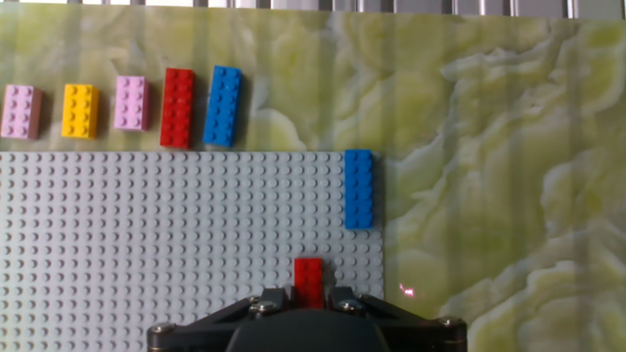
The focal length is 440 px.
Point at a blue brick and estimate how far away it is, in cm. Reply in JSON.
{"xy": [359, 189], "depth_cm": 26.4}
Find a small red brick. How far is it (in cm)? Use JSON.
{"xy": [309, 274], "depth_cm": 25.8}
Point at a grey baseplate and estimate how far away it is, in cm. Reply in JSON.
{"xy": [146, 244], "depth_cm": 26.6}
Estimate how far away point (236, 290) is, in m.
0.264
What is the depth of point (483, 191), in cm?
27.6
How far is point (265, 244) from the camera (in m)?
0.268
